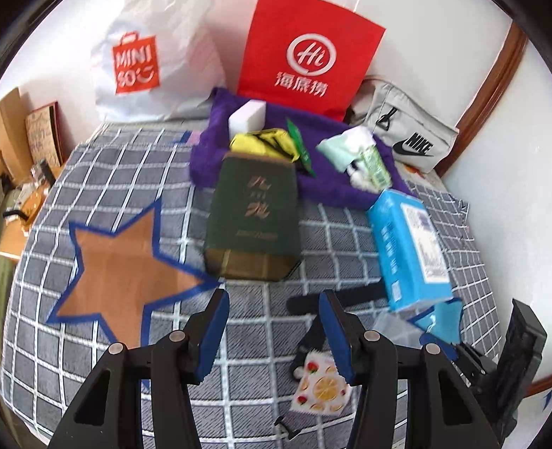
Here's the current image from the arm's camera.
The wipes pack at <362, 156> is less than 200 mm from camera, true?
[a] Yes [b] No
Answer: b
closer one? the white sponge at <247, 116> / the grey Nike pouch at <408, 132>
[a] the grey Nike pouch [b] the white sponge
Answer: b
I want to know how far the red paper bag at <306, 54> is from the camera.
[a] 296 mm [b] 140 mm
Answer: a
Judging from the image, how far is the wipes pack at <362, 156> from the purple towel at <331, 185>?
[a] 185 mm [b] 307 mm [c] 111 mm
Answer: c
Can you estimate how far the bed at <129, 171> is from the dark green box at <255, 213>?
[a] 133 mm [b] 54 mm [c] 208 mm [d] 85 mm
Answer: c
